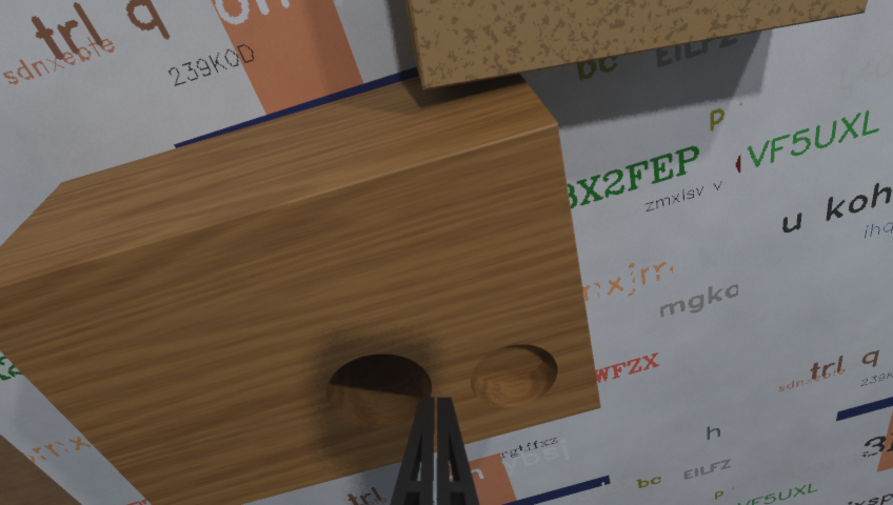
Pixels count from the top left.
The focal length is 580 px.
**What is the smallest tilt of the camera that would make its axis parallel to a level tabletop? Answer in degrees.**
around 56°

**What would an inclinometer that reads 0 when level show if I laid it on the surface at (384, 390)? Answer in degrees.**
around 90°

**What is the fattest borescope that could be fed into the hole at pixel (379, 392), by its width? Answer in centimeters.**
around 3.6 centimeters

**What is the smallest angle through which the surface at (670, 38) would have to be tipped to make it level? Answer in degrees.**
around 0°

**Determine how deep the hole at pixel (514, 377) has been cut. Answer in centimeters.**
around 1.3 centimeters

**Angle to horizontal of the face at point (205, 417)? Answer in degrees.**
around 0°

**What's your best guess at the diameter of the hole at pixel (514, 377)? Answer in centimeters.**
around 3.1 centimeters

